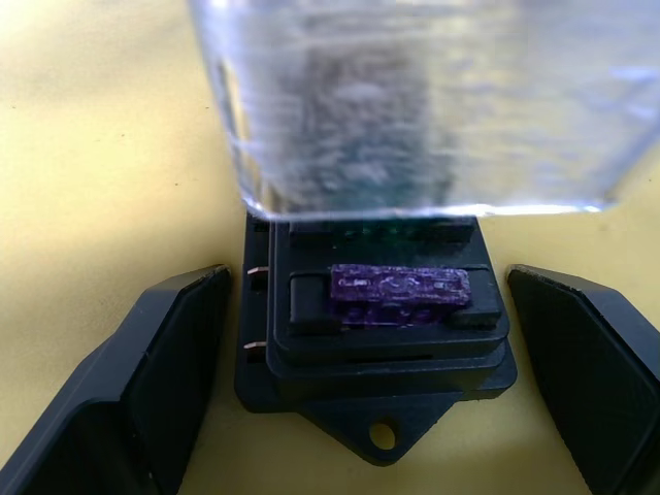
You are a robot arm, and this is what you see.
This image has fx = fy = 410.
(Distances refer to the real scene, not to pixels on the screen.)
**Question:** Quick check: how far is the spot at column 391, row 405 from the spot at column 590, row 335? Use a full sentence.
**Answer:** The spot at column 391, row 405 and the spot at column 590, row 335 sit about 3.8 cm from each other.

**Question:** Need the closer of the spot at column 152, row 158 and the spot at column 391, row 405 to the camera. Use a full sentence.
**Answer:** Out of the spot at column 152, row 158 and the spot at column 391, row 405, closest to the camera is the spot at column 391, row 405.

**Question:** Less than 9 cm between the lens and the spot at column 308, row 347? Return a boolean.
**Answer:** True

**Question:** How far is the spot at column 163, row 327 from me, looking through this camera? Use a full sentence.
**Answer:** The spot at column 163, row 327 has a depth from the camera of 6.7 cm.

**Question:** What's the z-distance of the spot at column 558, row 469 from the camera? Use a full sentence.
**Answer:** From the lens, the spot at column 558, row 469 is about 8.2 cm away.

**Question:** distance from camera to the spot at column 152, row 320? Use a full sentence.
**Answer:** The range from the camera to the spot at column 152, row 320 is 6.8 cm.

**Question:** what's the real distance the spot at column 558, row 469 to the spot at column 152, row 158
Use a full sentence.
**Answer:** distance from the spot at column 558, row 469 to the spot at column 152, row 158 is roughly 13.4 cm

